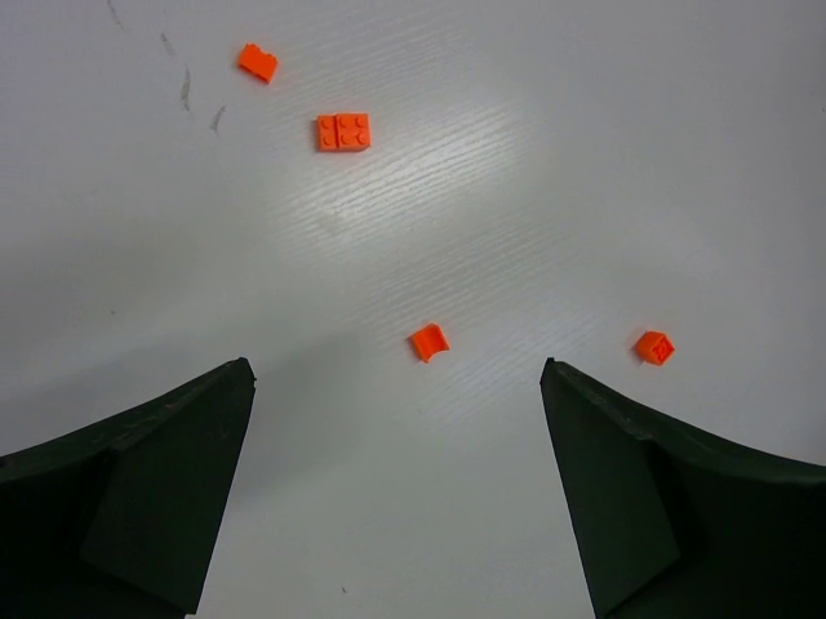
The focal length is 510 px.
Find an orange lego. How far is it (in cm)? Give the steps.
Location: (429, 341)
Edge pixels: (417, 350), (443, 334)
Apparent size = √((443 - 417)² + (350 - 334)²) = 31 px
True size ≈ 1.7 cm
Distance = focal length · true size / apparent size = 510 · 1.7 / 31 = 28.0 cm
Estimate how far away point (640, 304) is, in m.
0.34
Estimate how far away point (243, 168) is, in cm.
24.1
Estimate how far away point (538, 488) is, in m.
0.32
